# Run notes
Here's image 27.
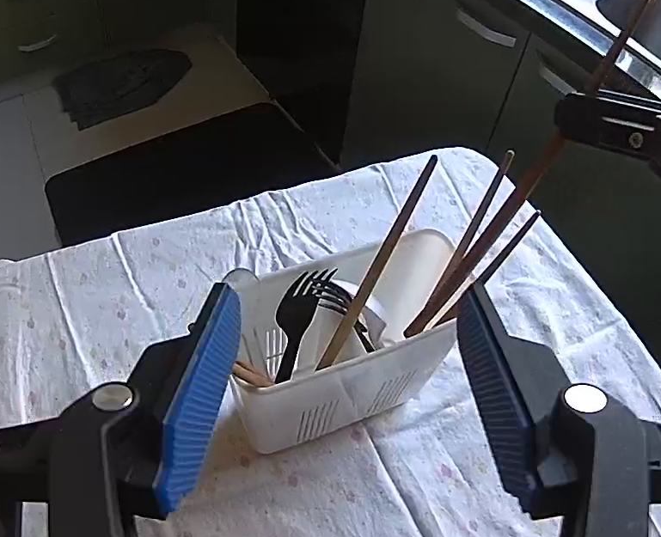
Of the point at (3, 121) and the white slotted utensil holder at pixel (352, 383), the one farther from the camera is the point at (3, 121).
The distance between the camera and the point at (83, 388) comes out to 386 millimeters.
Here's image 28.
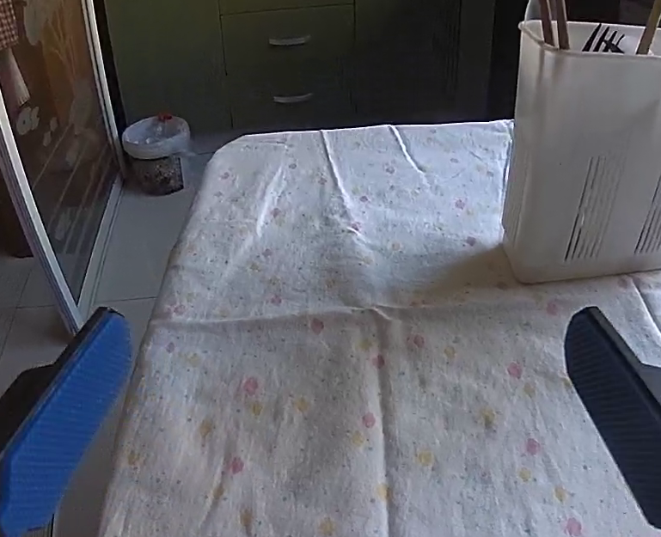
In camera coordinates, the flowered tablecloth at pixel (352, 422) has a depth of 261 millimeters.
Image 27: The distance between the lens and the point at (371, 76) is 1115 millimeters.
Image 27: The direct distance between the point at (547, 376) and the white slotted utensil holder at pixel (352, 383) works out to 206 millimeters.
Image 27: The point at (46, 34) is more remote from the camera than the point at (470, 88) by 589 millimeters.
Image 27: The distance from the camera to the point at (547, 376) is 94 millimeters.
